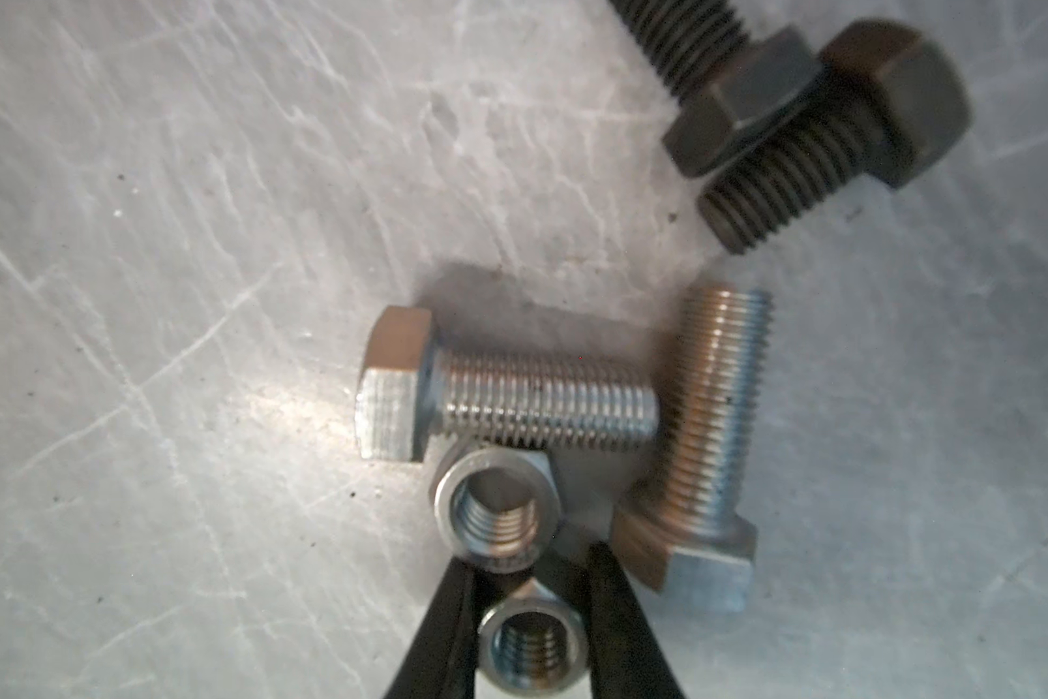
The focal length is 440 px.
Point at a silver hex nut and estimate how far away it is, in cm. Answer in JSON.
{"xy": [527, 643], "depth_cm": 9.1}
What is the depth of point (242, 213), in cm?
8.6
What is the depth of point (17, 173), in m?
0.086
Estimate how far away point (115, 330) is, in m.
0.091
